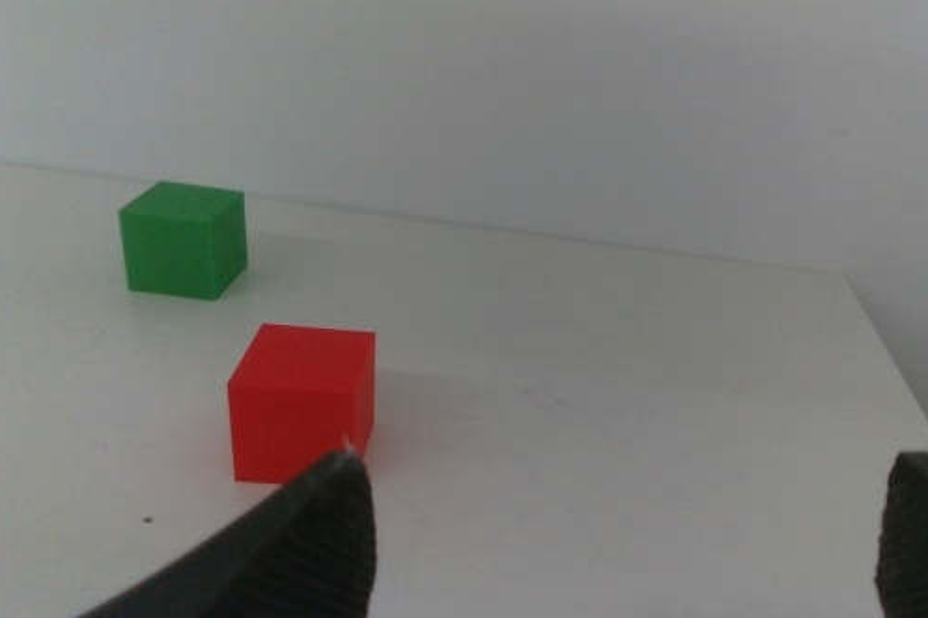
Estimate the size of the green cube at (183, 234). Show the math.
Actual span ~ 7.2 cm
Opposite edges: (183, 183), (183, 295)
Span in the image = 295 - 183 = 112 px
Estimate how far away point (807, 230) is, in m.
0.655
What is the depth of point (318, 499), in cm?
9.9
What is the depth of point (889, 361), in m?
0.547
